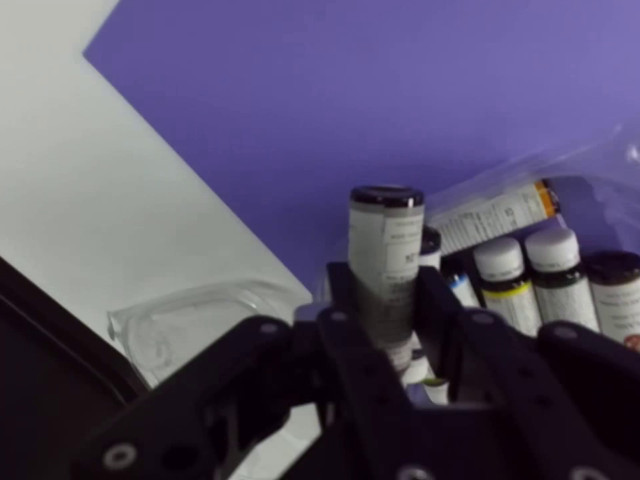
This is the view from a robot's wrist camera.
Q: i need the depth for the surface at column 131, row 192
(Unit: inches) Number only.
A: 11.3
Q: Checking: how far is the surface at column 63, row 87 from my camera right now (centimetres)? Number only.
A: 26.7
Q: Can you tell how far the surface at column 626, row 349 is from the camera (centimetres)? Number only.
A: 11.9
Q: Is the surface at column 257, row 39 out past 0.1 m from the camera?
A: Yep.
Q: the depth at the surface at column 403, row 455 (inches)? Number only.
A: 2.9
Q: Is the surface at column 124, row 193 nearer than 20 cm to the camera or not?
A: Nope.
